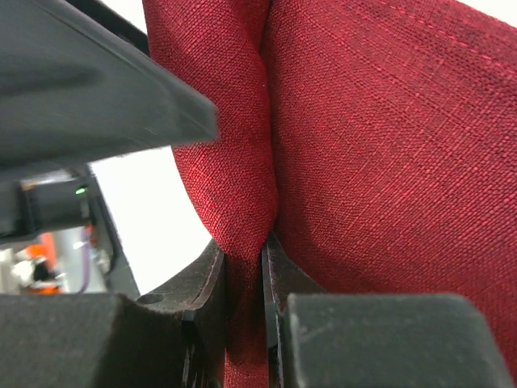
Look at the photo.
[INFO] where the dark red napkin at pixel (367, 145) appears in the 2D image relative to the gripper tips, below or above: above
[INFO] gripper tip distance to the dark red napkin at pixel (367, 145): 2.8 inches
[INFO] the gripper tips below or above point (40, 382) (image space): above
